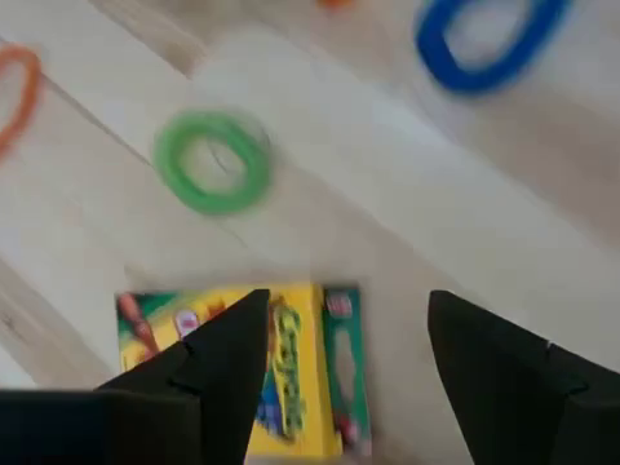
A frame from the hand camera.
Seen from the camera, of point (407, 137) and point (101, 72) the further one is point (101, 72).
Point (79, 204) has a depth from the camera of 215 millimeters.
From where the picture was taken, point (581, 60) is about 156 millimeters away.
